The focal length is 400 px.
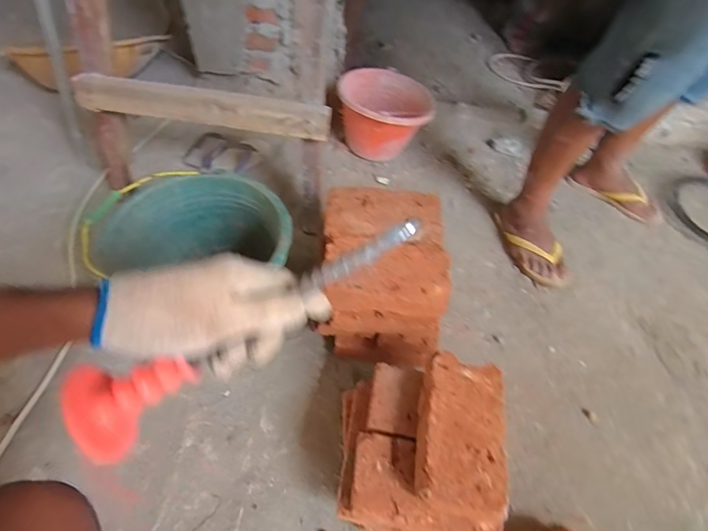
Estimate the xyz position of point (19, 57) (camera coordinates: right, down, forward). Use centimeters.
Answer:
(-90.9, -56.3, 104.5)

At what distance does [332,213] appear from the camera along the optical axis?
0.670 metres

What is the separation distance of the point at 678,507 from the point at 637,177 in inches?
30.08

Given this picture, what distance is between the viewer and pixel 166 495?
2.005ft

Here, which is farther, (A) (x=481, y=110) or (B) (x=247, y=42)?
(A) (x=481, y=110)

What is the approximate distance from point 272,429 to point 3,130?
114.5 centimetres

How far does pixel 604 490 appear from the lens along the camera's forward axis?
679 mm

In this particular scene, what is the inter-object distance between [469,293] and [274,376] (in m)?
0.455

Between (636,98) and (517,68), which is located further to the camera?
(517,68)

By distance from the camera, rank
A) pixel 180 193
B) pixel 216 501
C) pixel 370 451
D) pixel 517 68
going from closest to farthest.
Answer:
pixel 370 451
pixel 216 501
pixel 180 193
pixel 517 68

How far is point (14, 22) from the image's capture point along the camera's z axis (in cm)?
113.3

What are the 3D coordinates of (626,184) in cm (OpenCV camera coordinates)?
(67.2, -20.1, 104.1)

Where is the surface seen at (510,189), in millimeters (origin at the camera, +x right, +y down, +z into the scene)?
(408, -199, 1087)

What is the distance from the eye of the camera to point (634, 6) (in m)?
0.633

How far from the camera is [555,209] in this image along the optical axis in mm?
1039

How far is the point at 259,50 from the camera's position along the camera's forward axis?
107.9 centimetres

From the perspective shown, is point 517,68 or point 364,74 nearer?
point 364,74

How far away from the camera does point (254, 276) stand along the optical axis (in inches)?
12.23

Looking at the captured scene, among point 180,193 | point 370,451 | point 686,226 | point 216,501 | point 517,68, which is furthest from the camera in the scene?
point 517,68

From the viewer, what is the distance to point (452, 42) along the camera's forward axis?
1.453 metres

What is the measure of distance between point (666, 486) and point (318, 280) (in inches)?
29.05

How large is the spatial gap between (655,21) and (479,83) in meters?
0.739

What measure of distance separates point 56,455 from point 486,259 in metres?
0.908
